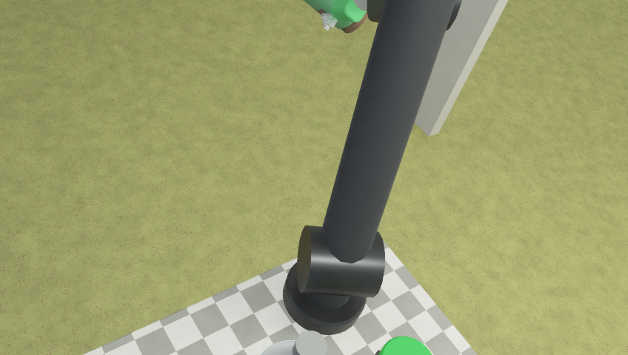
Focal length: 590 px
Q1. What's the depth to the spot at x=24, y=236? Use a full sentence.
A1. The distance between the camera and the spot at x=24, y=236 comes out to 6.3 ft.

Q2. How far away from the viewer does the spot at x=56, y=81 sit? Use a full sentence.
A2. In this image, the depth of the spot at x=56, y=81 is roughly 7.9 ft.

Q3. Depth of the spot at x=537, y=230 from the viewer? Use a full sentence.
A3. From the viewpoint of this photo, the spot at x=537, y=230 is 8.0 ft away.

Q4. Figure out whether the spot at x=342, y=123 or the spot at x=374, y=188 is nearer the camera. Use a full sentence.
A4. Comparing the spot at x=374, y=188 and the spot at x=342, y=123, the smaller distance from the camera belongs to the spot at x=374, y=188.

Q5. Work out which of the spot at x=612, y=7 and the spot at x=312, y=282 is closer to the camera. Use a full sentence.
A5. Checking the spot at x=612, y=7 against the spot at x=312, y=282, the one with less depth is the spot at x=312, y=282.

